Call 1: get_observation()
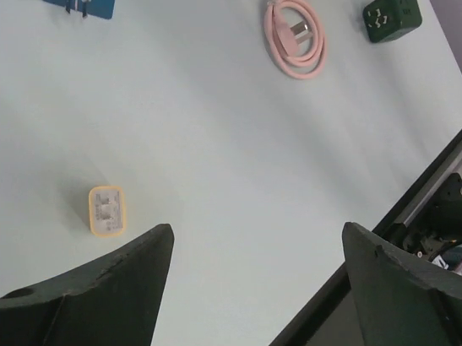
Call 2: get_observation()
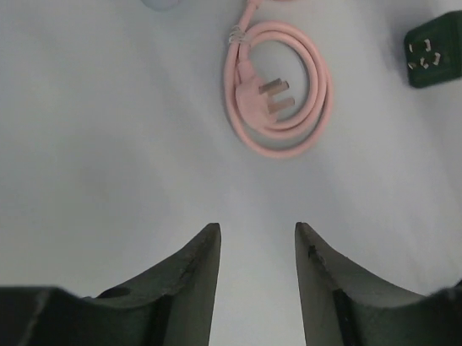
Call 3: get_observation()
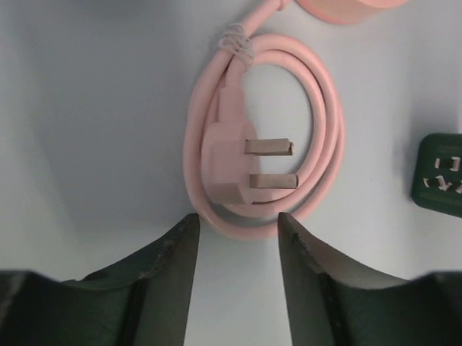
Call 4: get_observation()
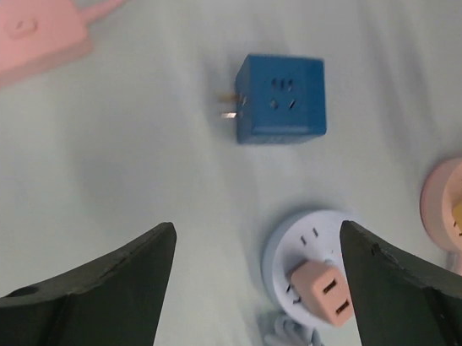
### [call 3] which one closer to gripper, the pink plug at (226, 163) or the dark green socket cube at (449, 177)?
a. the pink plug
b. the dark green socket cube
a

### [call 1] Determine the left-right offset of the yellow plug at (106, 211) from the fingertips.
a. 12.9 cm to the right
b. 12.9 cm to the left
b

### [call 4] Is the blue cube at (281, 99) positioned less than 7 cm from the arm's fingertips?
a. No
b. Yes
a

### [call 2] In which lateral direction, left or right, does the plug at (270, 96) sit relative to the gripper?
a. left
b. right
b

